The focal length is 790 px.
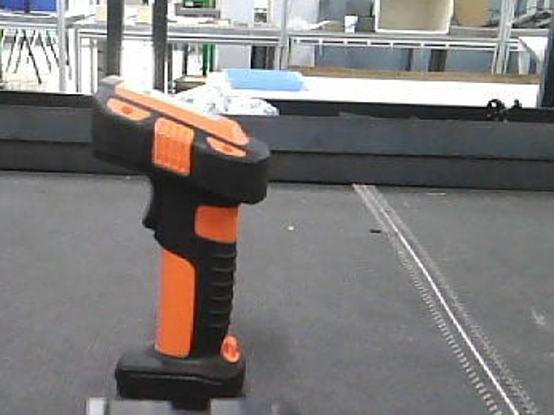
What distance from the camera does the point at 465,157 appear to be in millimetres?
1043

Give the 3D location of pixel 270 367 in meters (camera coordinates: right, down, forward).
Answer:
(-0.004, 0.108, 0.525)

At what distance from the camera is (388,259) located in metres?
0.760

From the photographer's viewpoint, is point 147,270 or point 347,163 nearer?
point 147,270

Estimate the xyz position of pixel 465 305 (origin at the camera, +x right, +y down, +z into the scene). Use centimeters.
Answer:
(15.1, 8.0, 65.8)

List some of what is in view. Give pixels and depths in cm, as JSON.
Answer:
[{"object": "scanner gun", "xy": [187, 238], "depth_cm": 44.5}]

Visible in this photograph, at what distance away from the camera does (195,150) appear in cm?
41.7

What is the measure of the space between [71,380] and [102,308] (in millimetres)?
115

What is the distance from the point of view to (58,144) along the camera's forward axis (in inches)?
39.75

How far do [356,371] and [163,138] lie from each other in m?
0.218

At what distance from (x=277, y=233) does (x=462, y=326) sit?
0.810ft

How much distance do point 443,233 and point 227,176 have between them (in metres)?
0.472

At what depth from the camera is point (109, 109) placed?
0.417 m

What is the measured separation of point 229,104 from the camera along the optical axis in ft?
5.899

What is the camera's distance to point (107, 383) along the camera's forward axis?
19.02 inches

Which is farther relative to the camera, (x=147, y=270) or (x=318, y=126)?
(x=318, y=126)

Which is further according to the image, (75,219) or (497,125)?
(497,125)

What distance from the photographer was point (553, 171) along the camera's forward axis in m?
1.055
